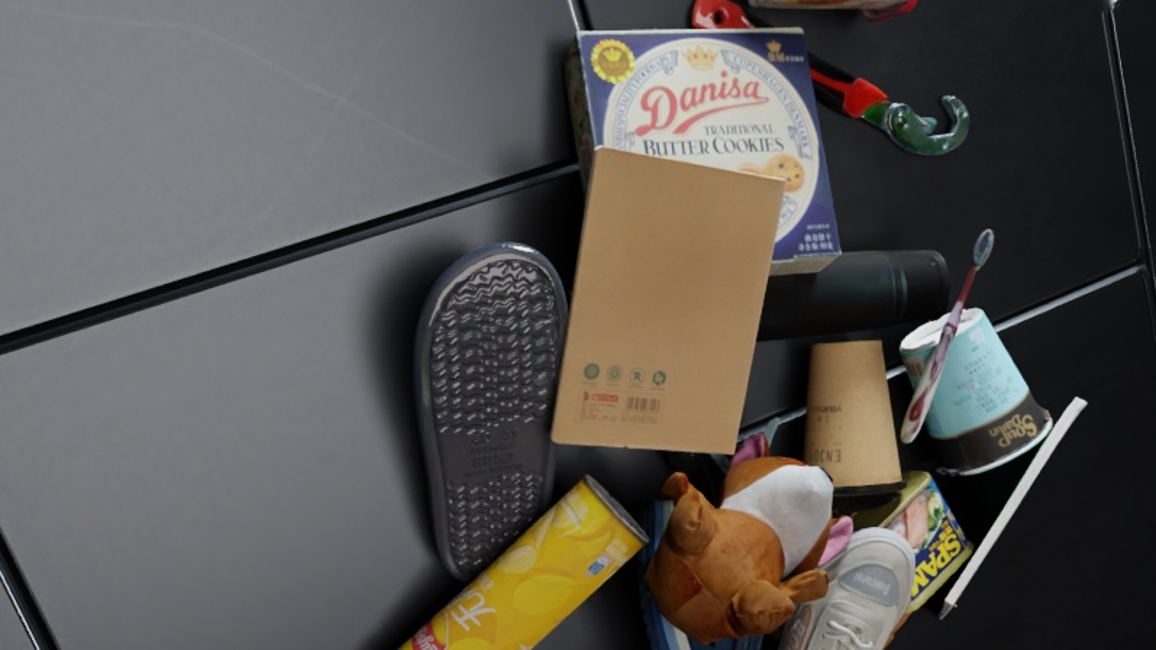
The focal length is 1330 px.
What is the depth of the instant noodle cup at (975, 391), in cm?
115.7
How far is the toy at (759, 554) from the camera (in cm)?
99.6
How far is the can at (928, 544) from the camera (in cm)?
114.6
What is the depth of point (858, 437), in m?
1.068
